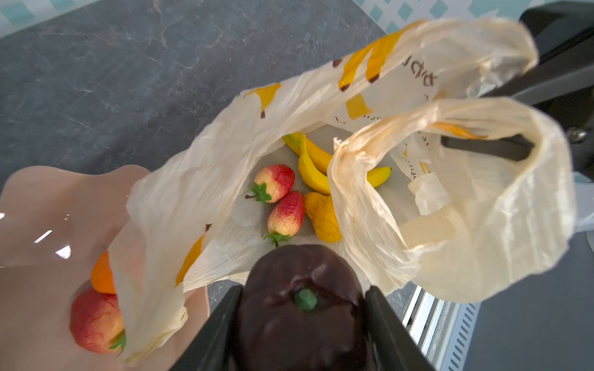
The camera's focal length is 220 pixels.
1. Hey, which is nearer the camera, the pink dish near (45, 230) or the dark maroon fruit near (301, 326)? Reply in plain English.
The dark maroon fruit, it seems.
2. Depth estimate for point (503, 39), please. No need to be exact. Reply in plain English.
Maybe 0.10m.
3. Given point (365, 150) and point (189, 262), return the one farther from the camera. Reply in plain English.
I think point (189, 262).
